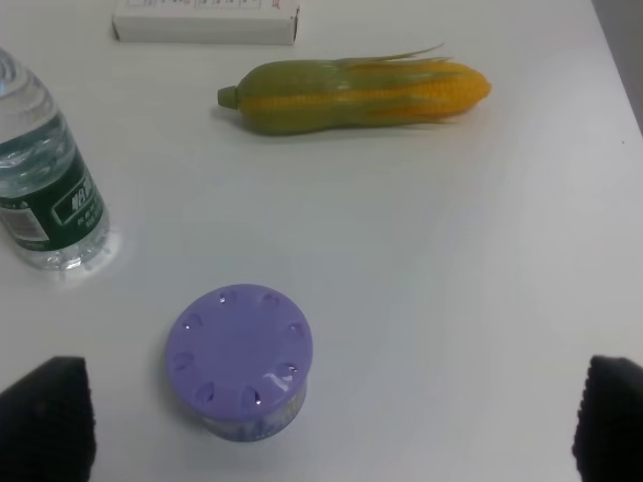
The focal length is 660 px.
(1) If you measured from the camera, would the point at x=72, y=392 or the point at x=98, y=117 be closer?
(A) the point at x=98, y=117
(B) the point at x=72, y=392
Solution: B
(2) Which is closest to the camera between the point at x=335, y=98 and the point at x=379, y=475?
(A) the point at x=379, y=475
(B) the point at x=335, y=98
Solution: A
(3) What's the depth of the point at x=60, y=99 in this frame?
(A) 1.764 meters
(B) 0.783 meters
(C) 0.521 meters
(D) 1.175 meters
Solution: C
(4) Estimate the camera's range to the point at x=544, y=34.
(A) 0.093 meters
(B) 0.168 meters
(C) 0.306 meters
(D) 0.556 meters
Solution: D
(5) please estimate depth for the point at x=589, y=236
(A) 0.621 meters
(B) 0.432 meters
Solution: B
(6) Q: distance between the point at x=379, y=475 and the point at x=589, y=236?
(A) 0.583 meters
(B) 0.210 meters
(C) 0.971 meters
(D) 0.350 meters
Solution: B
